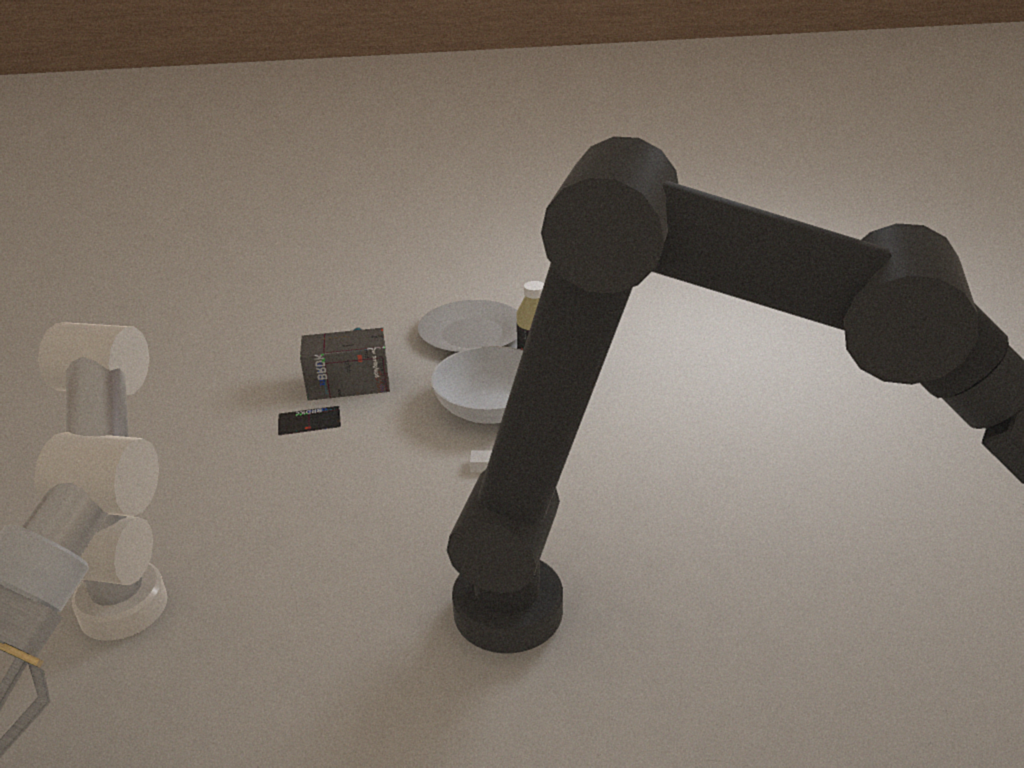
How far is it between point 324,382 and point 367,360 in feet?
0.233

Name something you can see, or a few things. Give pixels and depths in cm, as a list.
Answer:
- card (309, 420): 123.0 cm
- bowl (477, 382): 128.5 cm

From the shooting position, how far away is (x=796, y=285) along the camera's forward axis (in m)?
0.628

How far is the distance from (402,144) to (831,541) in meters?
1.645

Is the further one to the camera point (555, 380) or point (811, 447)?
point (811, 447)

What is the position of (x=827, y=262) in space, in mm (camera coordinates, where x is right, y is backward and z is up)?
(225, -624, 87)

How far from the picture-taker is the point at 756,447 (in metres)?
1.154

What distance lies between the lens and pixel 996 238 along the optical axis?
5.554 ft

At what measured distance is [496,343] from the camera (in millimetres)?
1380

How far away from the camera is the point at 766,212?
2.107 ft

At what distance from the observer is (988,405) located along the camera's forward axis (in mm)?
641

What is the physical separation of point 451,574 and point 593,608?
0.533 ft

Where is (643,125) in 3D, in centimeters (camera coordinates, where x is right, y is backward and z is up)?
(35.6, -236.9, 69.9)

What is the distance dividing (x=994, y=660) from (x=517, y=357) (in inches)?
27.66

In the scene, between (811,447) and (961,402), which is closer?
(961,402)

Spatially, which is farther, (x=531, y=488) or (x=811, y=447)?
(x=811, y=447)

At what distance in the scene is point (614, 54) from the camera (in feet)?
10.131

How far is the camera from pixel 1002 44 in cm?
307.1
